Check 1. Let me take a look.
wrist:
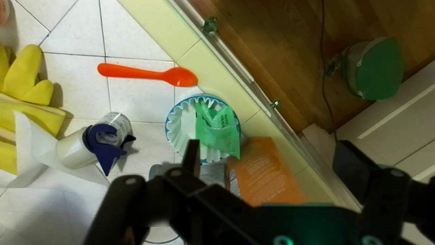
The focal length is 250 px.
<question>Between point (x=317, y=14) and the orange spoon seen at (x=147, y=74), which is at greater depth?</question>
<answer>Farther: point (x=317, y=14)</answer>
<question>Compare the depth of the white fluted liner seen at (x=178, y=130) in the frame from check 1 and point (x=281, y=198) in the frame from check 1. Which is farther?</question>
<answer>The more distant is the white fluted liner seen at (x=178, y=130) in the frame from check 1.</answer>
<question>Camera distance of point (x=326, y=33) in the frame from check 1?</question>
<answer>Estimated at 1.304 m.</answer>
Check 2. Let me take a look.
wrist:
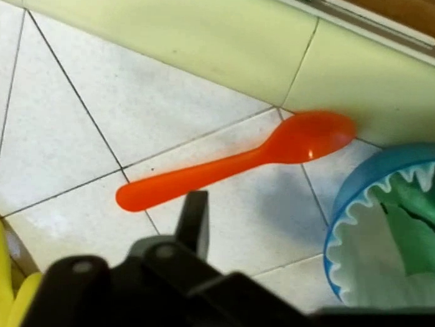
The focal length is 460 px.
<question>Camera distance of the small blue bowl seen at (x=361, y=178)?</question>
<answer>About 0.250 m.</answer>
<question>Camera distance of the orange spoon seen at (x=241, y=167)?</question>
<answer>The camera is 0.286 m from the orange spoon seen at (x=241, y=167).</answer>
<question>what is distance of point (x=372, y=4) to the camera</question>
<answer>Looks like 1.131 m.</answer>
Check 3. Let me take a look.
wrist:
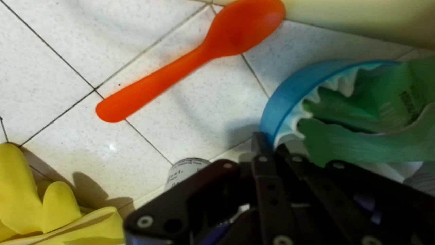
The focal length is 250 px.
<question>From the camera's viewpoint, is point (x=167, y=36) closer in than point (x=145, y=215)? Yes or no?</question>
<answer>No.</answer>
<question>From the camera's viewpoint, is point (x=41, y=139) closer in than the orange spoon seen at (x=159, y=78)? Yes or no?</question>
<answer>No.</answer>
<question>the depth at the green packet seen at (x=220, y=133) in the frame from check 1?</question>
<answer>Estimated at 0.379 m.</answer>
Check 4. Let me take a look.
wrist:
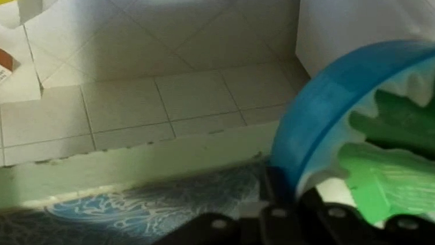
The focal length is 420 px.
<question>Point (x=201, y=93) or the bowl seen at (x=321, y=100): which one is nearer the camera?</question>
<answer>The closer one is the bowl seen at (x=321, y=100).</answer>
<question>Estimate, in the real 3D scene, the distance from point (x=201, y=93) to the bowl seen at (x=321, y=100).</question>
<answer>0.498 m or so.</answer>
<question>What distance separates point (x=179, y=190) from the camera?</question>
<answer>Close to 0.203 m.</answer>
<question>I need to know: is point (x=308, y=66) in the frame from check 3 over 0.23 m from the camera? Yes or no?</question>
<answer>No.</answer>
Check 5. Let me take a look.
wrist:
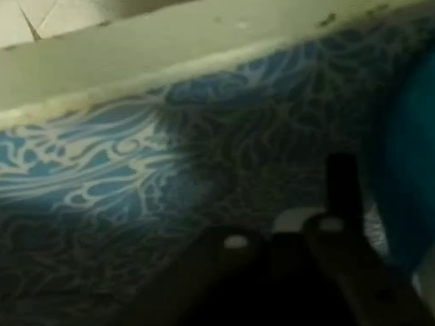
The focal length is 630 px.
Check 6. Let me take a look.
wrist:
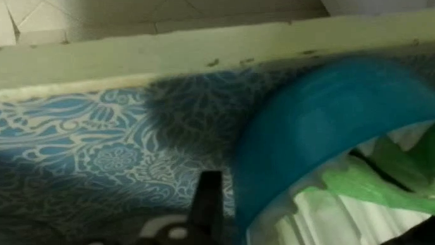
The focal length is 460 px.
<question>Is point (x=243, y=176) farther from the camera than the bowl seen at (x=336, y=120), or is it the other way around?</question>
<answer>Point (x=243, y=176) is the more distant one.</answer>
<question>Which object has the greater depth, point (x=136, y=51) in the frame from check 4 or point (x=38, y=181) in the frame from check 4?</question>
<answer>That would be point (x=136, y=51) in the frame from check 4.</answer>
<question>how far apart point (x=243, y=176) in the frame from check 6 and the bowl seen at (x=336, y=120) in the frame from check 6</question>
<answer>I get 0.047 m.</answer>
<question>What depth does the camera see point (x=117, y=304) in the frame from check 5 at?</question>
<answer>I'd estimate 0.214 m.</answer>
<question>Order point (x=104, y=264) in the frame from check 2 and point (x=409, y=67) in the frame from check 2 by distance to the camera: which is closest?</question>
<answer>Point (x=104, y=264) in the frame from check 2, I think.</answer>
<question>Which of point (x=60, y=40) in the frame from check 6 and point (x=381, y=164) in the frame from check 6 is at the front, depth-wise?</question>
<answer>Looks like point (x=381, y=164) in the frame from check 6.</answer>
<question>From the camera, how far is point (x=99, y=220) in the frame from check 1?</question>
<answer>Looks like 0.085 m.</answer>
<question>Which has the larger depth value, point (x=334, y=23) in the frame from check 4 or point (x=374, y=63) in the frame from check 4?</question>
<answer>Probably point (x=334, y=23) in the frame from check 4.</answer>
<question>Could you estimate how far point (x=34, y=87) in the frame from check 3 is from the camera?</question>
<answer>Close to 0.189 m.</answer>
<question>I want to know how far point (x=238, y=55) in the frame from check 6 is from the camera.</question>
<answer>Estimated at 0.180 m.</answer>
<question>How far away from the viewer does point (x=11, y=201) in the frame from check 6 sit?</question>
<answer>Around 0.201 m.</answer>
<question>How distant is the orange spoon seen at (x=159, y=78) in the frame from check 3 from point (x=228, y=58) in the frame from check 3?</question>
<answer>~0.053 m</answer>
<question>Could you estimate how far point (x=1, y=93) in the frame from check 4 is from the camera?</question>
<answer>0.556 m or so.</answer>
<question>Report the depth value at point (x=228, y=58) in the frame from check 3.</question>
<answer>About 0.181 m from the camera.</answer>
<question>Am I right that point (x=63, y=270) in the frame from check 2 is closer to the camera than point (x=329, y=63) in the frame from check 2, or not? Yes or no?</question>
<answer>Yes.</answer>
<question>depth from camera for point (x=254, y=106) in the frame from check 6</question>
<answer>Point (x=254, y=106) in the frame from check 6 sits about 0.201 m away.</answer>
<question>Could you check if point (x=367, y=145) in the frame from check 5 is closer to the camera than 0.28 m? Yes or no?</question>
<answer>Yes.</answer>
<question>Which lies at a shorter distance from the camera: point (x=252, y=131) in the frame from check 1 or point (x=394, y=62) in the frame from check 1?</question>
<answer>Point (x=252, y=131) in the frame from check 1, I think.</answer>
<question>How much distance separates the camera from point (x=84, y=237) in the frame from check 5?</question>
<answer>Maybe 0.180 m.</answer>
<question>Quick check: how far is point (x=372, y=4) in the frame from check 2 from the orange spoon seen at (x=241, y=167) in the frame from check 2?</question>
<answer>About 1.009 m, straight-line.</answer>
